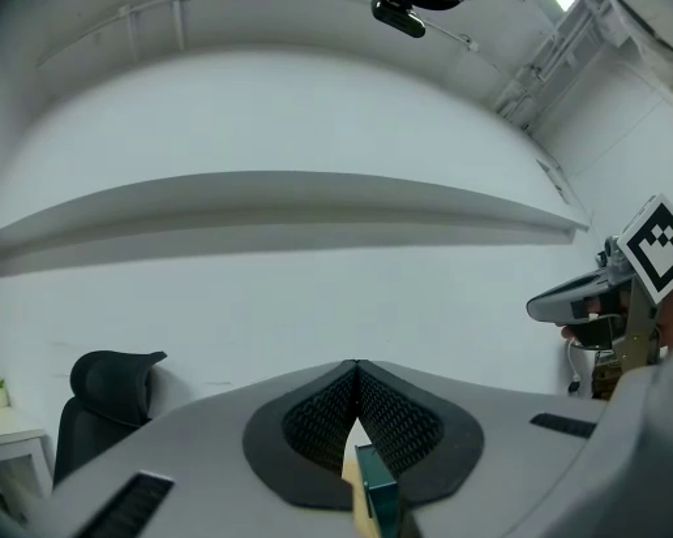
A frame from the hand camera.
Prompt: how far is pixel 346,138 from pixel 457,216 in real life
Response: ~61.0 cm

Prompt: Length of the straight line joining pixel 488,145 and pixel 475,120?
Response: ~40.5 cm

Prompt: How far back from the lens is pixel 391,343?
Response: ~53.8 cm

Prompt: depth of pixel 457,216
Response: ~79.9 cm

